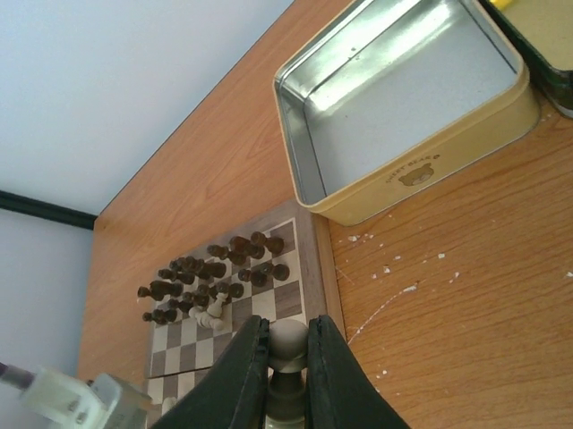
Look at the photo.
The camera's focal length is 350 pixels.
Question: Camera-to-point column 259, row 146 range in centimeters? No need to be exact. Return JSON.
Answer: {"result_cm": 46}

Question: Give me the depth of point column 532, row 405. Use centimeters. No need to be exact. Return JSON.
Answer: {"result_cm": 20}

Question: I'd like the distance from the camera to point column 97, row 35. Use centimeters. No need to be exact. Return JSON.
Answer: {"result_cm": 52}

